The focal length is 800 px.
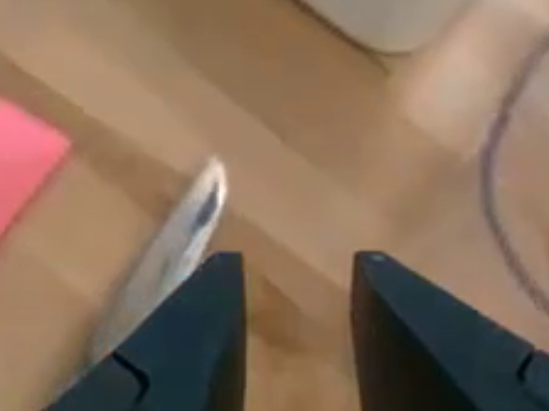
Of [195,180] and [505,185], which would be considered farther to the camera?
[505,185]

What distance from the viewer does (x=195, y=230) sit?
25.6cm

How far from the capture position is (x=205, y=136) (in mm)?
272

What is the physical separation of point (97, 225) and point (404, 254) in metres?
0.104

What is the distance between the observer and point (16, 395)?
219 mm

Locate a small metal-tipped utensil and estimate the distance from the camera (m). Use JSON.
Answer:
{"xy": [168, 242], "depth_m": 0.251}

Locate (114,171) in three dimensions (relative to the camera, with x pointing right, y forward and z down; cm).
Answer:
(-5.2, 25.6, -1.1)

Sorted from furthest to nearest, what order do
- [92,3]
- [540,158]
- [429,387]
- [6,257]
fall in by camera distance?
[540,158] → [92,3] → [6,257] → [429,387]

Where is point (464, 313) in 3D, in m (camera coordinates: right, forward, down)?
(0.020, 0.088, 0.011)

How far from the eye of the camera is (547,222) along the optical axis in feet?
0.988

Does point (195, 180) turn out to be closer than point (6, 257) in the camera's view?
No

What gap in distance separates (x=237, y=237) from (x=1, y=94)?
9.0 cm

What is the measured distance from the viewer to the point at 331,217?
10.79 inches

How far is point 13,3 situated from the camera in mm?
272

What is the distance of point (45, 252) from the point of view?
23.8cm

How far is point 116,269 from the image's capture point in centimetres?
24.3

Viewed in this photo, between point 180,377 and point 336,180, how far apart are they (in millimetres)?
213

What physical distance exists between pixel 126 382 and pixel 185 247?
18.3 cm
